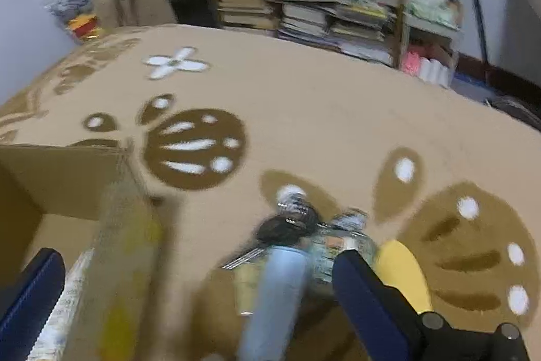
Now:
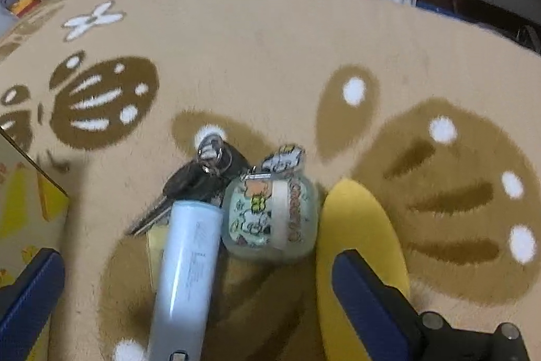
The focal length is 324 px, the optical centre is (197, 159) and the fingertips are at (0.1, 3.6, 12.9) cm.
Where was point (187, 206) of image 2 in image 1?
[283, 250]
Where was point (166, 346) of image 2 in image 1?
[257, 358]
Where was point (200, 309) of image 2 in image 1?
[286, 331]
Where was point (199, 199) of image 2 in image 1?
[285, 245]
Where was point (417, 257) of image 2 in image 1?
[439, 301]
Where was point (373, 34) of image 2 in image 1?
[422, 121]
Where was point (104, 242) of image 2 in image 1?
[197, 272]
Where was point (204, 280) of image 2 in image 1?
[292, 308]
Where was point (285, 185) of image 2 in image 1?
[354, 241]
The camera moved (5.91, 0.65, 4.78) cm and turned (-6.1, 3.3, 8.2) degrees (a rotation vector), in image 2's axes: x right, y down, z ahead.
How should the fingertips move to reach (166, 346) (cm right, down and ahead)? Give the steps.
Match in image 1: (257, 358)
Lens distortion: too large to triangulate
Estimated depth ≈ 14.2 cm
Right of the camera ≈ -1.5 cm
Down from the camera ≈ 9.3 cm
From the fingertips = (right, down, depth) - fingertips = (-1.5, 9.3, 14.2) - (0.1, 3.6, 12.9) = (-1.6, 5.7, 1.3) cm
Between the fingers? no
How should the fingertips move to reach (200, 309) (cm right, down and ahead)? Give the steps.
Match in image 1: (286, 331)
Lens distortion: too large to triangulate
Estimated depth ≈ 15.0 cm
Right of the camera ≈ 0.2 cm
Down from the camera ≈ 7.5 cm
From the fingertips = (right, down, depth) - fingertips = (0.2, 7.5, 15.0) - (0.1, 3.6, 12.9) = (0.1, 3.9, 2.1) cm
Between the fingers? no
